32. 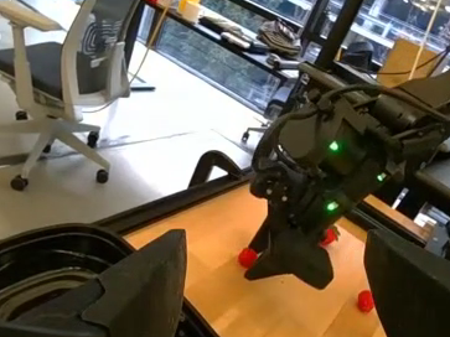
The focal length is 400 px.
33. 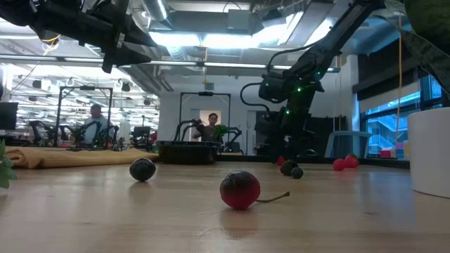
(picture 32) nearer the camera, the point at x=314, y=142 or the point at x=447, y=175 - The point at x=314, y=142.
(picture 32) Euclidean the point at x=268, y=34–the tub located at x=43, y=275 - 2.23 m.
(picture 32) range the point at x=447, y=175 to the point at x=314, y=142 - 0.76 m.
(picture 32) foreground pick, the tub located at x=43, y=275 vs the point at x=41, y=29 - The tub located at x=43, y=275.
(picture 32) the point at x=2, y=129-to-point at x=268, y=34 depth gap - 0.33 m.
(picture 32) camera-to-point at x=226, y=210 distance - 0.60 m.
